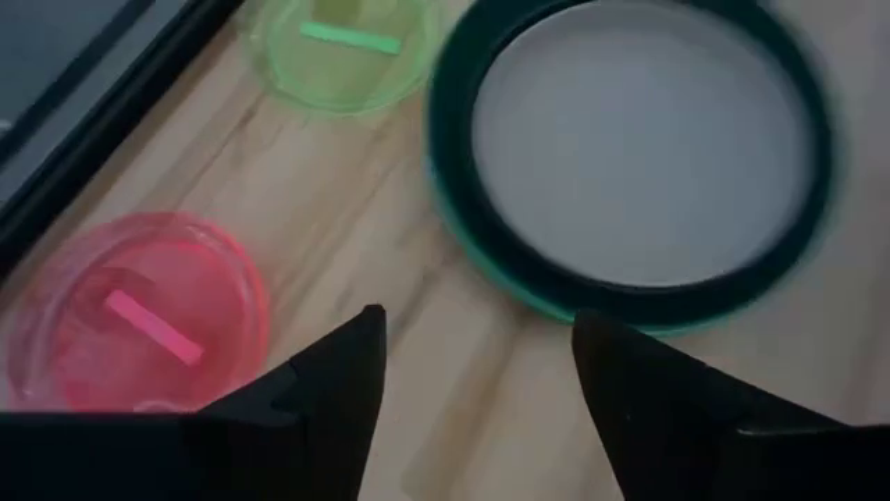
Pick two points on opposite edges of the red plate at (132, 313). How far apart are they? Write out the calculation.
Real span ≈ 15.5 cm
Opposite edges: (17, 312), (266, 312)
Span in pixels = 266 - 17 = 249 px
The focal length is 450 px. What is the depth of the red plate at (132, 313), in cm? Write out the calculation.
Depth = focal length * real span / span in pixels = 450 * 15.5 / 249 = 28.0 cm
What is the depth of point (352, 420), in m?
0.077
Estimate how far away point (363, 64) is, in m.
0.337
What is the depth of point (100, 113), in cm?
30.8
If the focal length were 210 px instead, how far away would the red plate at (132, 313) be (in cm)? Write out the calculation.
Depth = focal length * real span / span in pixels = 210 * 15.5 / 249 = 13.1 cm
